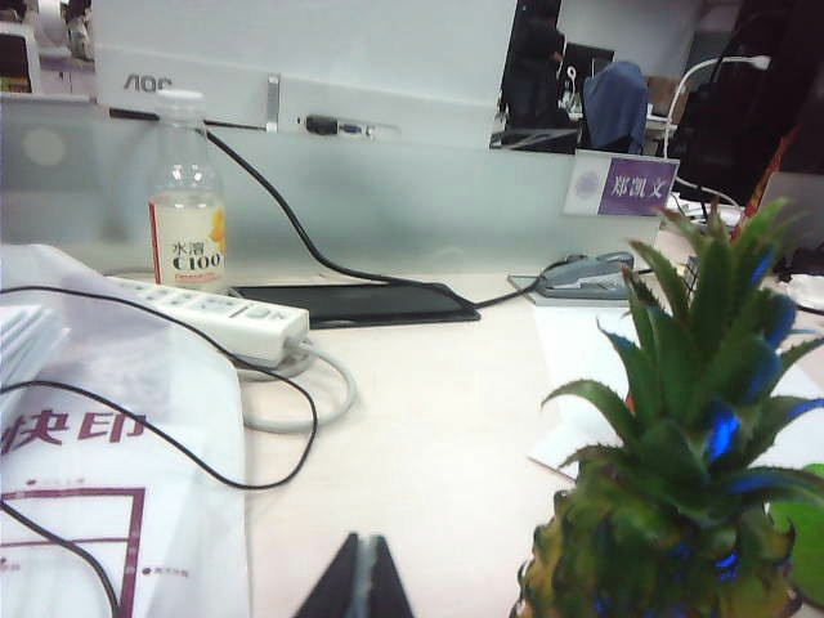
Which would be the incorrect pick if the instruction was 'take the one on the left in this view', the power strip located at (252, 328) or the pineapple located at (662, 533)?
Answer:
the pineapple
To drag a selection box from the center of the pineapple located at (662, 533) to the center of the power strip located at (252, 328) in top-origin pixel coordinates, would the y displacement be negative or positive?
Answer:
negative
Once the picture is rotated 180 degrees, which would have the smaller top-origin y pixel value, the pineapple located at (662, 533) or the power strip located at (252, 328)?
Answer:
the pineapple
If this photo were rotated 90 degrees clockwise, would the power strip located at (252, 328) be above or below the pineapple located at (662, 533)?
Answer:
above
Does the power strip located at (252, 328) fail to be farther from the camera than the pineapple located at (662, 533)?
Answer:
no
